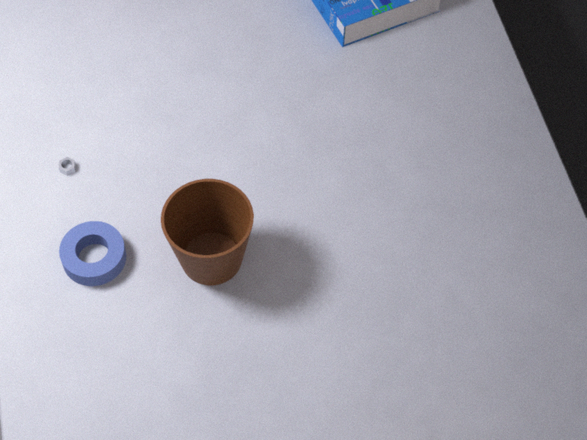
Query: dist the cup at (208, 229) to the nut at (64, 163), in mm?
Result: 174 mm
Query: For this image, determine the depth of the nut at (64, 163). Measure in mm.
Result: 1099 mm
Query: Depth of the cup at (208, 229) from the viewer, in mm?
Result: 1053 mm
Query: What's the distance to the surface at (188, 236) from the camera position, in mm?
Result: 1045 mm
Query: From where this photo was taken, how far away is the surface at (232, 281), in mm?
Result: 1035 mm
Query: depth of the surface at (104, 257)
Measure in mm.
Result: 1024 mm
